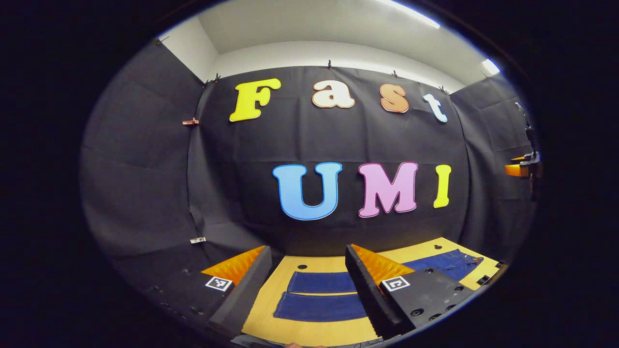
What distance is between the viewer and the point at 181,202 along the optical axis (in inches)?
23.89

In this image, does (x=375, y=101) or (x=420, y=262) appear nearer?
(x=420, y=262)

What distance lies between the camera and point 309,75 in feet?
2.33

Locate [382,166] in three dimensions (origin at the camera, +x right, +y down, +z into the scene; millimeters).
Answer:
(368, -65, 720)

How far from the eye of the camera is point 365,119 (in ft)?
2.33

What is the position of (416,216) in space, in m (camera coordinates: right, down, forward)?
(0.650, 0.270, 0.753)

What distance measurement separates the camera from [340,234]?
0.73 meters

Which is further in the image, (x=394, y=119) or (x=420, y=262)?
(x=394, y=119)

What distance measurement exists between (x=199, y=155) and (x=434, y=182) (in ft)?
4.66

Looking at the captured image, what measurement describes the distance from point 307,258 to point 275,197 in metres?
0.43

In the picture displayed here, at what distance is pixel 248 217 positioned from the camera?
0.72 metres

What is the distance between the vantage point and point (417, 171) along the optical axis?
74.0 centimetres

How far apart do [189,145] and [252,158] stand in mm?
442

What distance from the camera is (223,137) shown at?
707 millimetres

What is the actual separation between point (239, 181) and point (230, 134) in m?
0.28

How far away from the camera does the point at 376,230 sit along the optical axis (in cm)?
73.7

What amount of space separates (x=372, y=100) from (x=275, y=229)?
938 millimetres

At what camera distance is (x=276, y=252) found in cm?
73.2

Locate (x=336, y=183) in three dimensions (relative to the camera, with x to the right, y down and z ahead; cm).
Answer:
(12.3, 3.3, 71.1)

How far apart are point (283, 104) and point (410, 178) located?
2.690 ft
